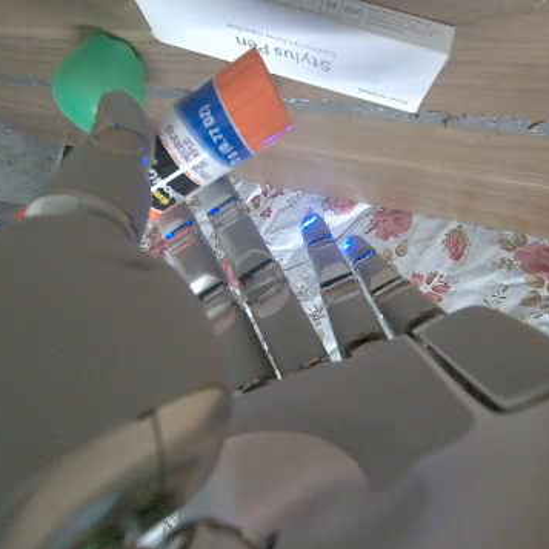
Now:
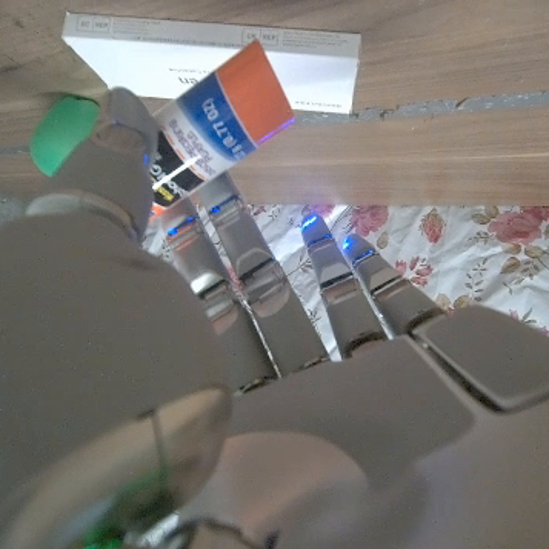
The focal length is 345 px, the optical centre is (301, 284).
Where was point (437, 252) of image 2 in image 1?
[457, 271]
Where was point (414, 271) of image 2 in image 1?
[430, 286]
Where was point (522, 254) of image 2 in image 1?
[544, 289]
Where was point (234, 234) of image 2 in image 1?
moved
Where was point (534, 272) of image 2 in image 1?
out of view
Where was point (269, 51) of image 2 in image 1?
[349, 27]
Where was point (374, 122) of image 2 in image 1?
[432, 126]
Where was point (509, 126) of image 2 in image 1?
out of view
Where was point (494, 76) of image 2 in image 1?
out of view
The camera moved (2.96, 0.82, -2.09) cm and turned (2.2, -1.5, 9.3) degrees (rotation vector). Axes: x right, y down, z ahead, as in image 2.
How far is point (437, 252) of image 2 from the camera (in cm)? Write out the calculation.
Match in image 1: (457, 271)
Lens distortion: small
With the camera's turn undone = (457, 271) rotated by (-2.2, 1.5, -9.3) degrees = (464, 258)
Parallax in x = 464 - 437 = 27 px
Pixels from centre = 464 - 301 = 163 px
Depth = (focal length * move right - pixels from centre * move ahead) / parallax = (345 * 2.96 - 163 * (-2.09)) / 27 = (1021.2 - (-340.67)) / 27 = 1361.87 / 27 = 50.4 cm
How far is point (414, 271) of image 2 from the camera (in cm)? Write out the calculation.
Match in image 1: (430, 286)
Lens distortion: small
With the camera's turn undone = (430, 286) rotated by (-2.2, 1.5, -9.3) degrees = (440, 277)
Parallax in x = 440 - 414 = 26 px
Pixels from centre = 440 - 301 = 139 px
Depth = (focal length * move right - pixels from centre * move ahead) / parallax = (345 * 2.96 - 139 * (-2.09)) / 26 = (1021.2 - (-290.51)) / 26 = 1311.71 / 26 = 50.5 cm
